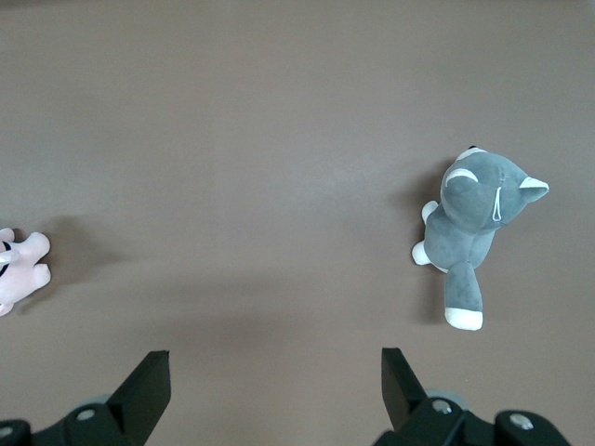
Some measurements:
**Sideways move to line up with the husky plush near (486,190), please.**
right by 266mm

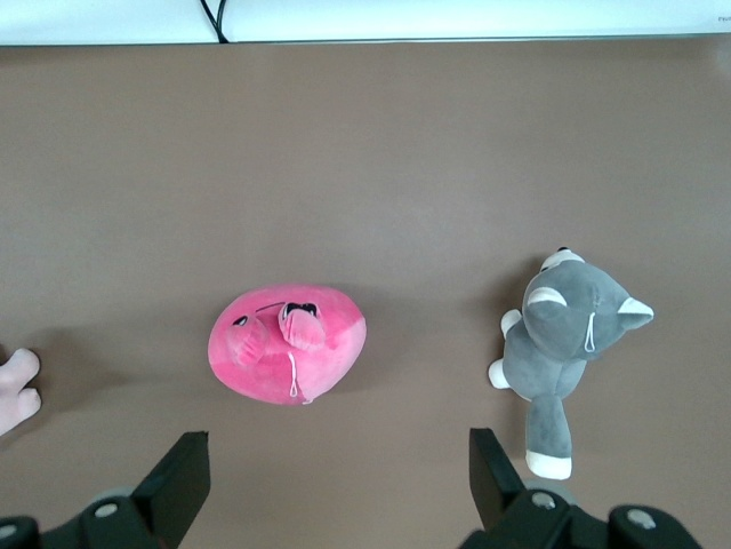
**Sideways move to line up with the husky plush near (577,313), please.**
right by 241mm

